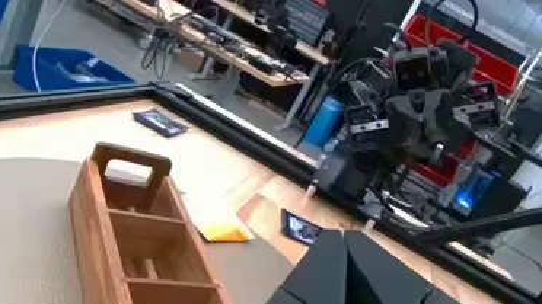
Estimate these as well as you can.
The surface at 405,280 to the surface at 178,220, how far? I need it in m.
Roughly 0.32 m
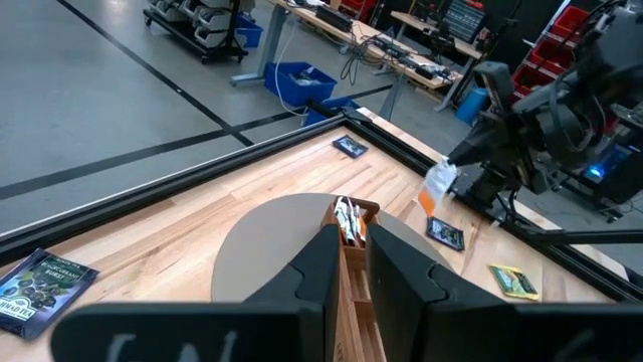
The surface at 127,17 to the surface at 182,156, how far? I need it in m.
Roughly 2.17 m
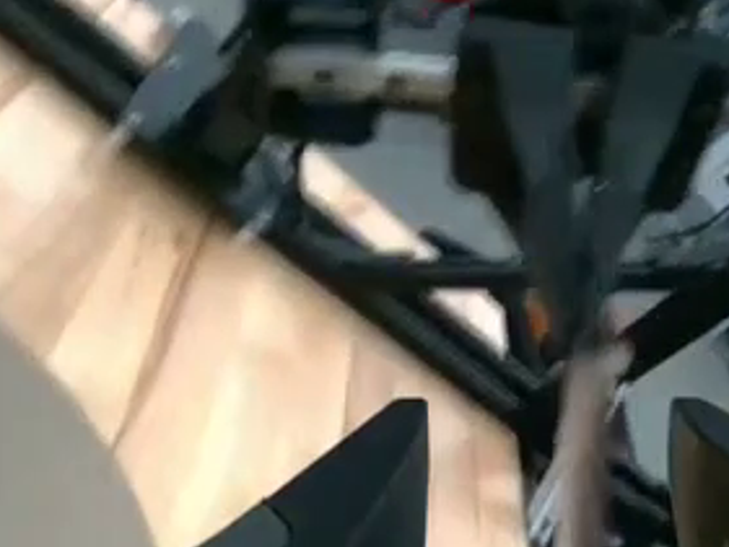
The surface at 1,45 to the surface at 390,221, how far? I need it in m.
Roughly 0.37 m
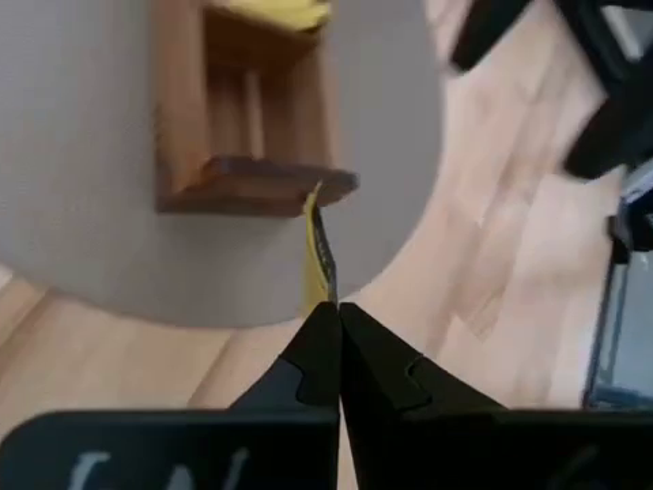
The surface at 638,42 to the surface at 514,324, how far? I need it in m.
Roughly 0.51 m
